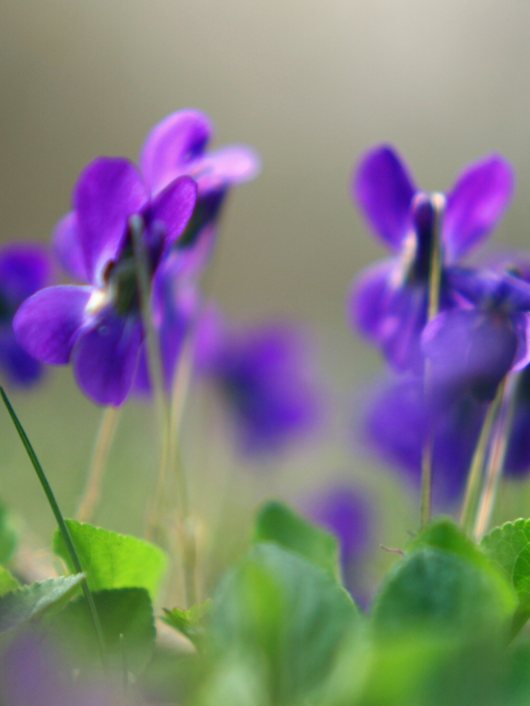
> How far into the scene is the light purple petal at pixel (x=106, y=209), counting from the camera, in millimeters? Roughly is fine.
About 89 millimeters
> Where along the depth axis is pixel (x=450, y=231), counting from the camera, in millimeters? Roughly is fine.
About 105 millimeters
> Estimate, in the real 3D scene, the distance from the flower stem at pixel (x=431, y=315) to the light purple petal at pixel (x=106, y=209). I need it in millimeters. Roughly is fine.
About 27 millimeters
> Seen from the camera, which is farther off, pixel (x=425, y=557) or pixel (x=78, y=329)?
Pixel (x=78, y=329)
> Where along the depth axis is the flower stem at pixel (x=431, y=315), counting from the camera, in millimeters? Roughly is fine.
About 90 millimeters
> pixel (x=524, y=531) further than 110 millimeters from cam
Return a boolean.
False
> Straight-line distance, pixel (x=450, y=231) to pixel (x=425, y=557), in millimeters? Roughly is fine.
About 49 millimeters
